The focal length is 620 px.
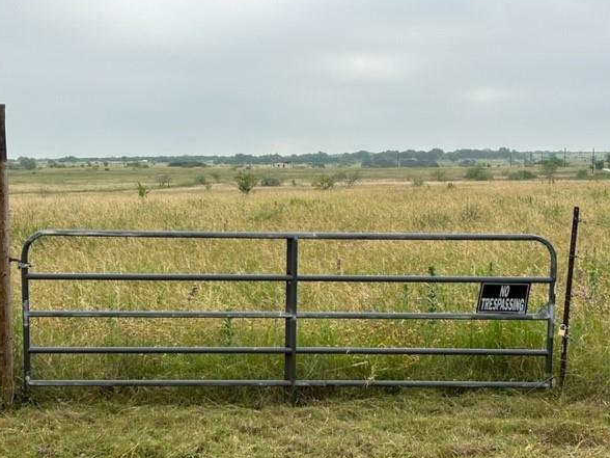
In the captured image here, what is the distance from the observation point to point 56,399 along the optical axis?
15.6ft

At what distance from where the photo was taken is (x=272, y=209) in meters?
20.3

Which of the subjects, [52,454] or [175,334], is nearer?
[52,454]

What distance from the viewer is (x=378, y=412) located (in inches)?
182

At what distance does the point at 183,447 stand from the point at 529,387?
2.77m

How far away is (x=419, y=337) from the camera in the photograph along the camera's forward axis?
18.2ft

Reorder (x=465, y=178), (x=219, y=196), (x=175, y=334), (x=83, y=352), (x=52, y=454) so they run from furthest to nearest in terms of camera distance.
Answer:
(x=465, y=178) → (x=219, y=196) → (x=175, y=334) → (x=83, y=352) → (x=52, y=454)

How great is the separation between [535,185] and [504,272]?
3679 cm

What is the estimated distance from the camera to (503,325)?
551cm

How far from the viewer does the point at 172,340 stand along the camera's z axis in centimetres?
540

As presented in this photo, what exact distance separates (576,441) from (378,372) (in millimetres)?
1565

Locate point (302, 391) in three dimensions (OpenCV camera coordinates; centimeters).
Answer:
(-2, 129, 495)

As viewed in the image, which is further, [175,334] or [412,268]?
[412,268]

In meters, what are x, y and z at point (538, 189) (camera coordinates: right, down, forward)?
(12.52, -2.11, 33.30)

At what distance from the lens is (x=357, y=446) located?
4.09m

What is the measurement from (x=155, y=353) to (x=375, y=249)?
20.5ft

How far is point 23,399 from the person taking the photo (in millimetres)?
4690

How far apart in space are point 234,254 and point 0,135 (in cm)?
602

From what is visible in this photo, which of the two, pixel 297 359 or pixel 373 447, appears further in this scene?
pixel 297 359

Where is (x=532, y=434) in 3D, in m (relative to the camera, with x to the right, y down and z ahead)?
(1.56, 1.40, 4.23)

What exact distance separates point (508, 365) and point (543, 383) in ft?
1.19

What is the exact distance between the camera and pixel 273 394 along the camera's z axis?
491 centimetres

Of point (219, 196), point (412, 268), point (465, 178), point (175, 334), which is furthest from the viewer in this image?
point (465, 178)
